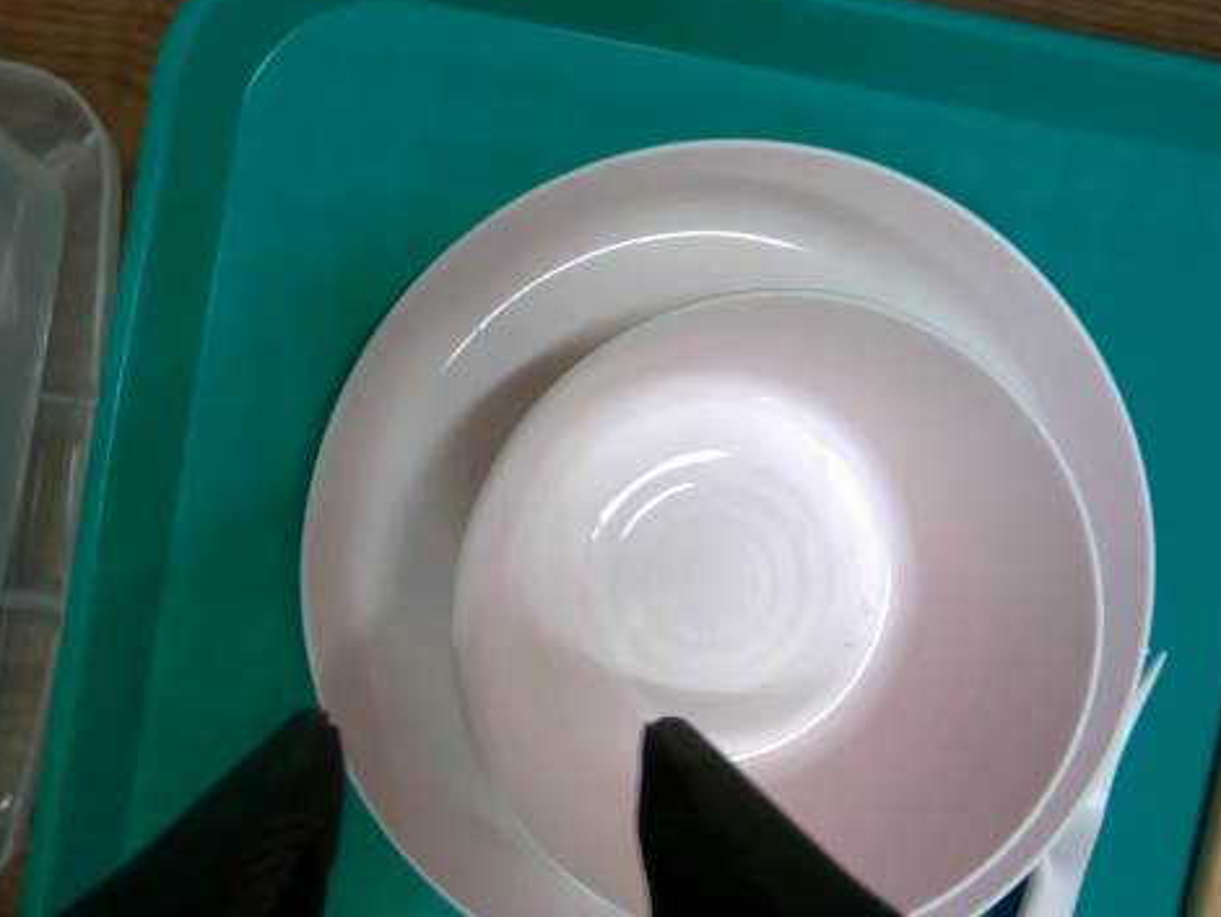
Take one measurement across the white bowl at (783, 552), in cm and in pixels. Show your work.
True span: about 14.0 cm
Opposite edges: (455, 601), (1100, 601)
Apparent span = 1100 - 455 = 645 px
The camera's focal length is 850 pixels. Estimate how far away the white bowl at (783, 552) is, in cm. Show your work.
Depth = focal length * true span / apparent span = 850 * 14.0 / 645 = 18.4 cm
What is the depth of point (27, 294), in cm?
18.9
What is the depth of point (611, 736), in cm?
18.1
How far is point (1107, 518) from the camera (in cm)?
18.8
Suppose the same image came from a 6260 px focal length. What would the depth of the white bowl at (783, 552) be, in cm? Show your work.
Depth = focal length * true span / apparent span = 6260 * 14.0 / 645 = 135.9 cm
